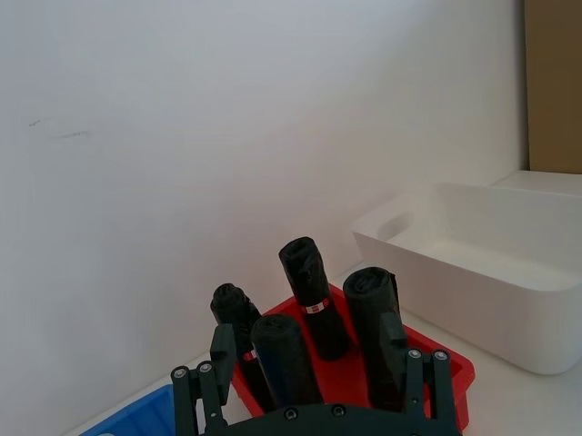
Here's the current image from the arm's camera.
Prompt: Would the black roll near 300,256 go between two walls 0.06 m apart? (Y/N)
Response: Y.

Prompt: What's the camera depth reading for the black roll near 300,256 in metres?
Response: 0.395

